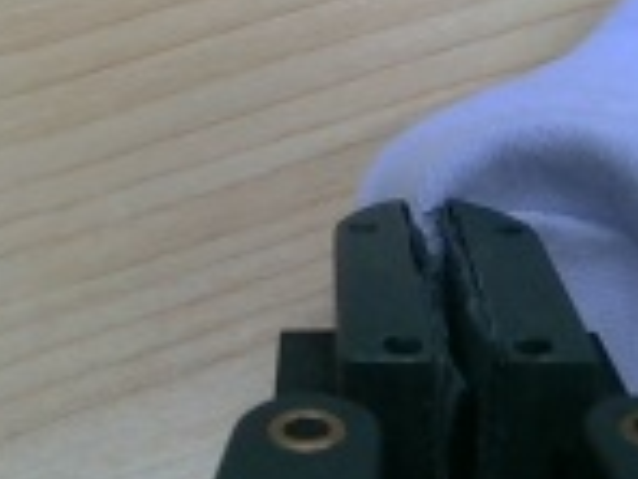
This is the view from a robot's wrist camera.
Operator: Which of the spot at (66, 476) and the spot at (355, 256) is at the greater distance from the camera?
Robot: The spot at (66, 476).
Operator: Check if the spot at (290, 105) is closer to camera than the spot at (222, 390). (Y/N)
Robot: N.
Operator: What's the depth to the spot at (196, 187)?
Robot: 16.4cm.
Operator: Where along the depth axis is the spot at (584, 377), counting from the camera?
Robot: 7.2cm.
Operator: Find the distance between the spot at (217, 192) and the camera.
Robot: 16.4cm.
Operator: Give an estimate of the distance between the spot at (290, 105) and the spot at (584, 377).
Robot: 11.1cm.
Operator: If you stretched a string from the spot at (196, 187) straight to the spot at (217, 192), how long would it be?
Robot: 0.4cm.
